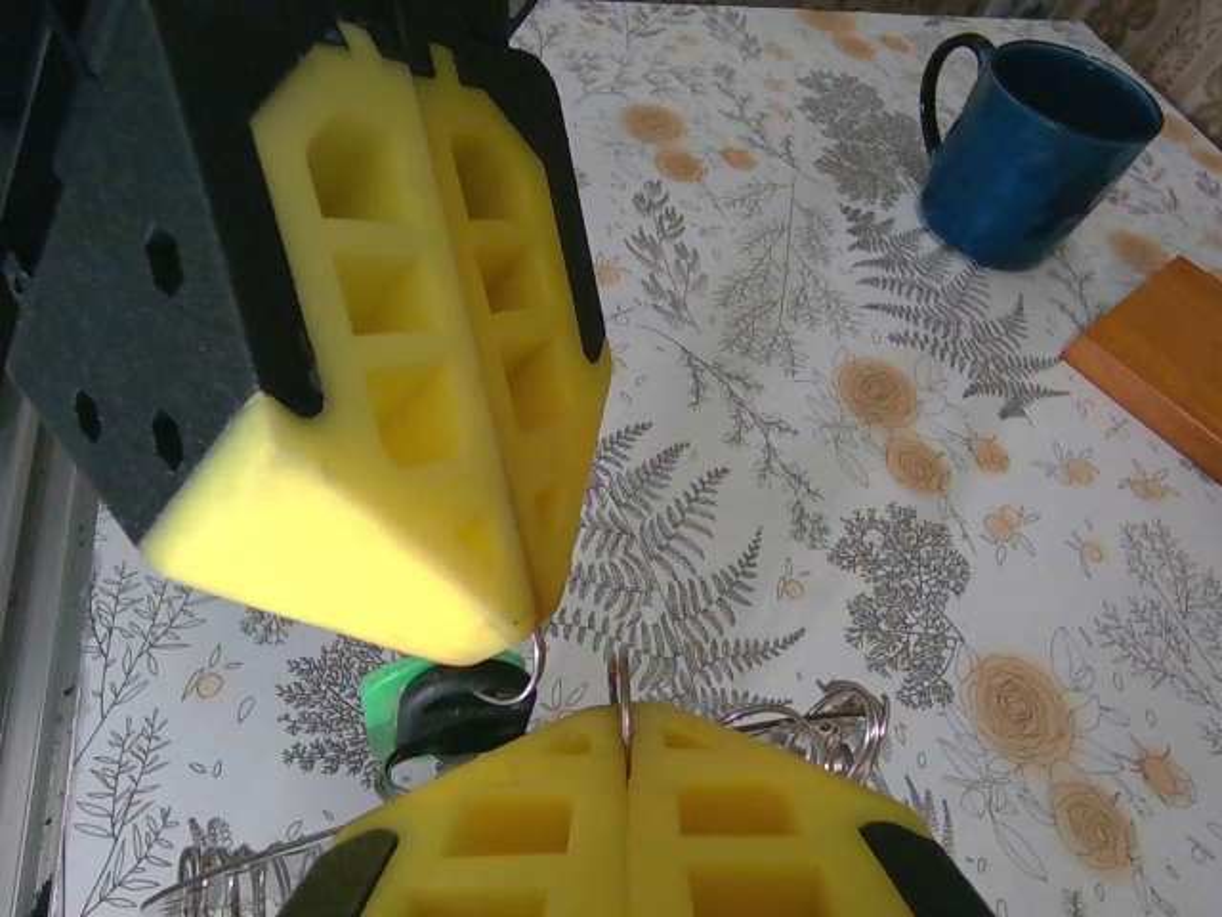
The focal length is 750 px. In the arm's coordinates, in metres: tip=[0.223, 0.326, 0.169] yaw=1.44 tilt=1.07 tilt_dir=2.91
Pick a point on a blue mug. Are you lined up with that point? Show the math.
Blue mug: pixel (1032, 144)
Spot straight below the gripper: (530, 882)
Offset right in the image ≈ 0.216 m
Offset up in the image ≈ 0.299 m
Image right, in the arm's axes = (cos(yaw), sin(yaw)) = (cos(1.44), sin(1.44)) = (0.130, 0.991)
Image up, in the arm's axes = (-sin(yaw), cos(yaw)) = (-0.991, 0.130)
Move = offset right × image right + offset up × image up = 0.216 × (0.130, 0.991) + 0.299 × (-0.991, 0.130) = (-0.268, 0.253) m
Target = tip + move = (0.223, 0.326) + (-0.268, 0.253) = (-0.045, 0.579) m
Length of the move = √((-0.268)² + 0.253²) = 0.369 m
Lined up (within 0.02 m)? 0.369 ≥ 0.02, so no
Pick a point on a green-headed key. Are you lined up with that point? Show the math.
Green-headed key: pixel (405, 694)
Spot straight below the gripper: (530, 882)
Offset right in the image ≈ -0.029 m
Offset up in the image ≈ 0.007 m
Image right, in the arm's axes = (cos(yaw), sin(yaw)) = (cos(1.44), sin(1.44)) = (0.130, 0.991)
Image up, in the arm's axes = (-sin(yaw), cos(yaw)) = (-0.991, 0.130)
Move = offset right × image right + offset up × image up = -0.029 × (0.130, 0.991) + 0.007 × (-0.991, 0.130) = (-0.011, -0.028) m
Target = tip + move = (0.223, 0.326) + (-0.011, -0.028) = (0.212, 0.298) m
Length of the move = √((-0.011)² + (-0.028)²) = 0.030 m
Lined up (within 0.02 m)? 0.030 ≥ 0.02, so no
